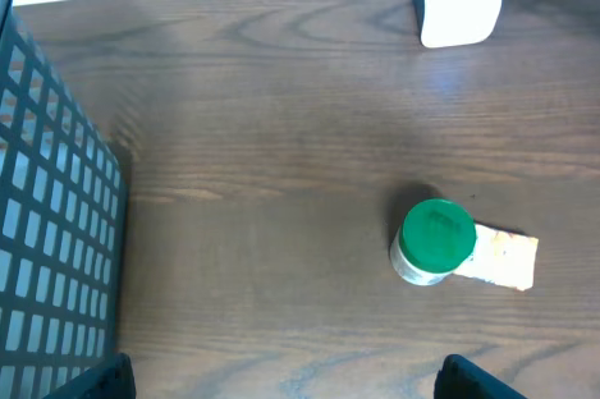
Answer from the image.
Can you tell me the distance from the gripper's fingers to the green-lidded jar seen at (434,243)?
It's 12.0 inches.
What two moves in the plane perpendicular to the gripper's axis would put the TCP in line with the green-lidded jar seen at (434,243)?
You'd move 5.3 inches to the right and 3.9 inches down.
